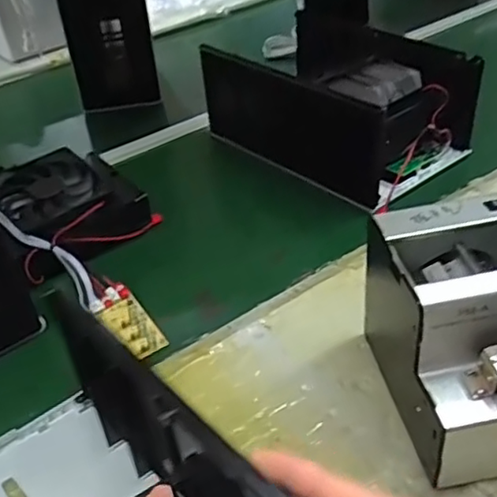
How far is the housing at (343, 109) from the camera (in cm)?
86.7
